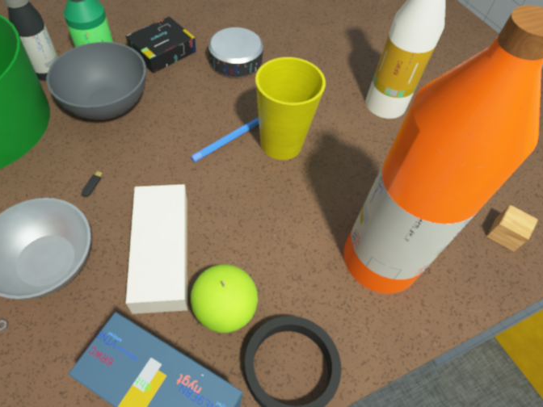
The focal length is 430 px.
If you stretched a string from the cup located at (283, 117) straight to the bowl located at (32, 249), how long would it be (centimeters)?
It's about 33.0 cm.
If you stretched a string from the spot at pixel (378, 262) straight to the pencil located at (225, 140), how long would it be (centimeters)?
It's about 26.6 cm.
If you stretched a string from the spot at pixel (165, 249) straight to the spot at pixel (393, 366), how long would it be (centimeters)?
It's about 26.8 cm.
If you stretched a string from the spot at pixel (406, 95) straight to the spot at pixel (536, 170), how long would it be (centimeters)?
It's about 20.1 cm.
